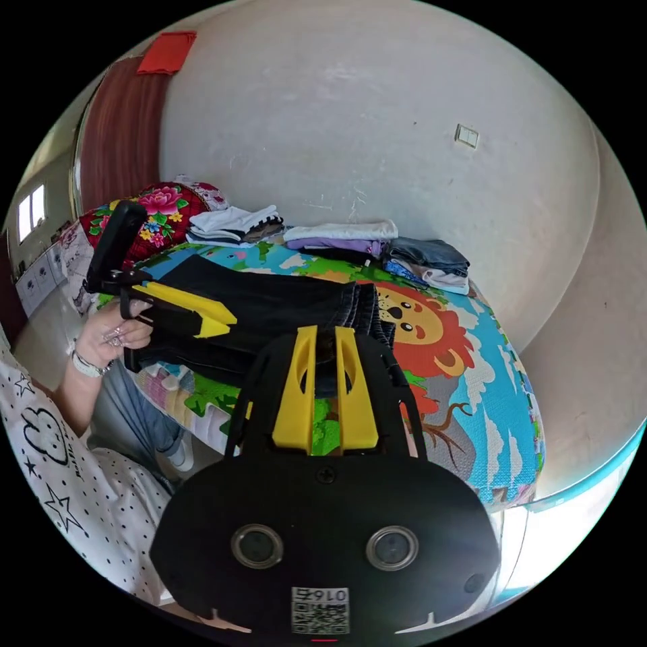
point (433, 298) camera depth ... 549 mm
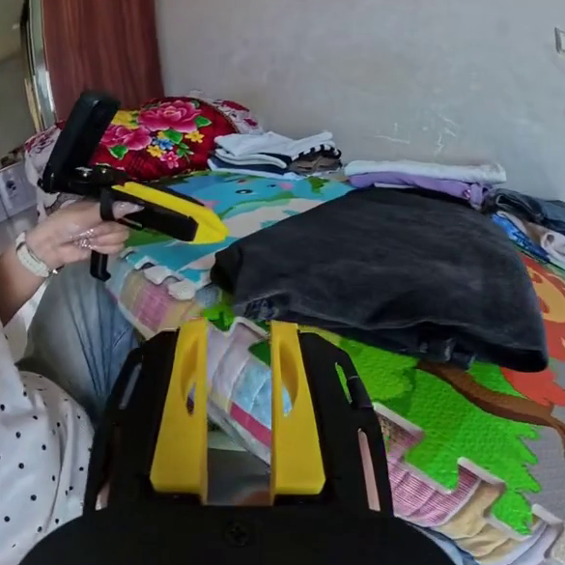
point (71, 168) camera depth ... 214 mm
